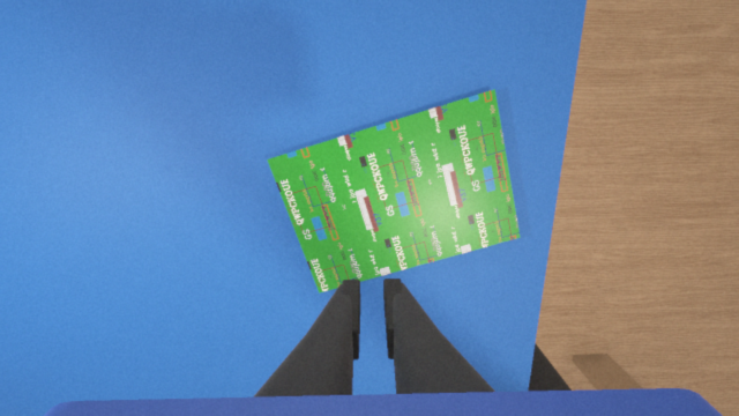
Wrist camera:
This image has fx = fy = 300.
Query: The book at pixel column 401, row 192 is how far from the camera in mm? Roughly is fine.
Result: Around 327 millimeters
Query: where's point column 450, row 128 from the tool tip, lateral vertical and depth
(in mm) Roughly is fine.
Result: 83 millimeters to the right; 39 millimeters up; 215 millimeters forward
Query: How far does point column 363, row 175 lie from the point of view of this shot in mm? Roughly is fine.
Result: Around 321 millimeters
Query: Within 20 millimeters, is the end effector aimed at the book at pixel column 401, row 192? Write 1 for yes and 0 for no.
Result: 0
